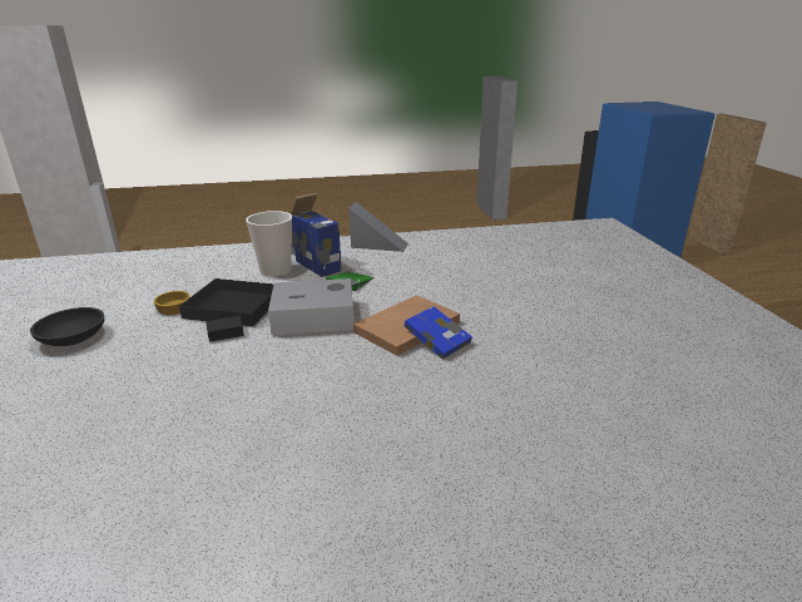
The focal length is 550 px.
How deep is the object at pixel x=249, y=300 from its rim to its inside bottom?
1.8 centimetres
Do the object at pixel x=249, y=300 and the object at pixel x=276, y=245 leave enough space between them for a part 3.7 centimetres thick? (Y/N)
Y
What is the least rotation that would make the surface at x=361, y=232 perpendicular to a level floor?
0 deg
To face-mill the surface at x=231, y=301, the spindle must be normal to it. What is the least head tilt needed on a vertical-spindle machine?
0 deg
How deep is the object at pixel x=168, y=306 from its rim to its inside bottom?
1.3 centimetres
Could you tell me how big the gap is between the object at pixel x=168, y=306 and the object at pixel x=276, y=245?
13.2 centimetres
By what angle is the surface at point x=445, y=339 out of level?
17 deg
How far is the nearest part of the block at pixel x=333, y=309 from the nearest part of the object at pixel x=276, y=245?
10.5 centimetres
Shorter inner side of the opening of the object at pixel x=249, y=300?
9.5 centimetres
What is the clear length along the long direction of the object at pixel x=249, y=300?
10.9 centimetres
